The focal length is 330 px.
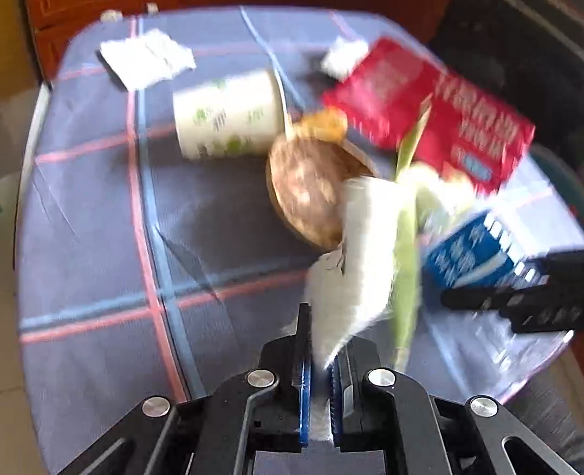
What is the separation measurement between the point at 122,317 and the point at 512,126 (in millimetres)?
365

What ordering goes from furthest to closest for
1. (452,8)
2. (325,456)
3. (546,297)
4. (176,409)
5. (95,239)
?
1. (452,8)
2. (95,239)
3. (325,456)
4. (546,297)
5. (176,409)

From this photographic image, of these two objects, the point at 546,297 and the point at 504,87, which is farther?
the point at 504,87

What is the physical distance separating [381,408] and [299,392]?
0.021 m

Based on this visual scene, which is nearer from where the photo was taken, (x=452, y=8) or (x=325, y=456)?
(x=325, y=456)

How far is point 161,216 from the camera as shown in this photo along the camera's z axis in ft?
0.745

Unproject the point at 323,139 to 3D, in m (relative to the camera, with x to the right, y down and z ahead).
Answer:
(0.024, -0.076, 0.251)

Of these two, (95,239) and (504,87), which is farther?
(504,87)

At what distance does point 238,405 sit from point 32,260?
0.217 metres

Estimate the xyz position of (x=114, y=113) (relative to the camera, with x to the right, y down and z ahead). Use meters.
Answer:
(-0.175, -0.118, 0.275)

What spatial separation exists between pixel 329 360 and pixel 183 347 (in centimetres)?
12.4

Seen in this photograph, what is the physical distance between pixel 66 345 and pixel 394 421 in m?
0.198

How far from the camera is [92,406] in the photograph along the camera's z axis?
0.501ft

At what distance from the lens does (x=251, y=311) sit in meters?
0.203

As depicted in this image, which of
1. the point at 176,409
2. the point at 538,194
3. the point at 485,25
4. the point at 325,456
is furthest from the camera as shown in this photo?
the point at 485,25

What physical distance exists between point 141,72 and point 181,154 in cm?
14.6

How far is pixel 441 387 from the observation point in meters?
0.192

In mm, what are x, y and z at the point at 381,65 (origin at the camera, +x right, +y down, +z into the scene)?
(89, -176, 299)

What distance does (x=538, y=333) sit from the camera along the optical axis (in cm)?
13.0

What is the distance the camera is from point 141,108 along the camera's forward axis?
28.4 centimetres

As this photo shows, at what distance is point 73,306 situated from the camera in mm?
181

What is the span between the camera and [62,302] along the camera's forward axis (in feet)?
0.592

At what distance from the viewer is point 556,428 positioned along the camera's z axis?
0.193m
